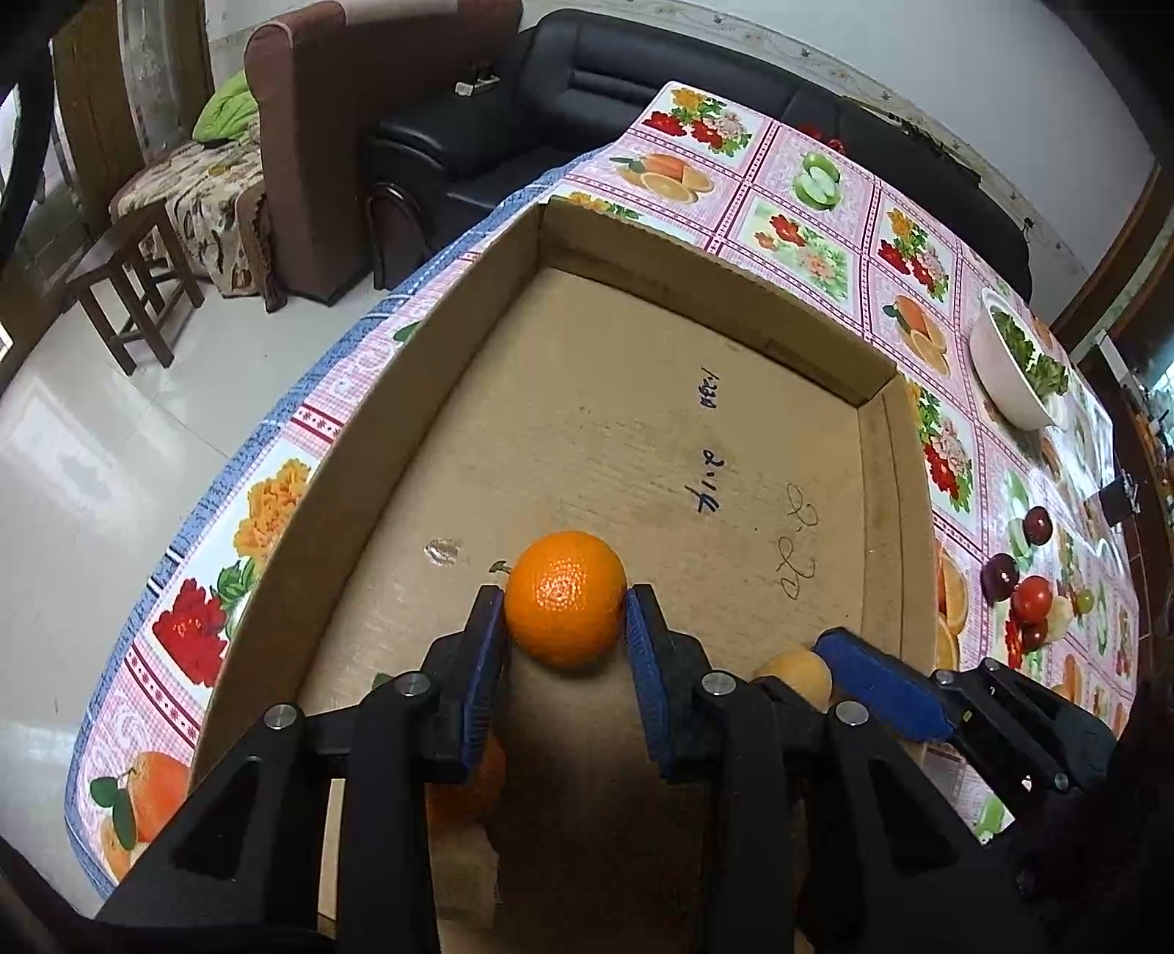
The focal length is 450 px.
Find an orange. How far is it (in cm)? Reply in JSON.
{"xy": [564, 591], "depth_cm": 10.5}
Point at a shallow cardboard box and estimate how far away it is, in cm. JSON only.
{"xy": [544, 402], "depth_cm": 17.1}
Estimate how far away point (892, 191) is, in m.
0.31
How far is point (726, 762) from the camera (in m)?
0.06
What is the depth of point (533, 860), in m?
0.10
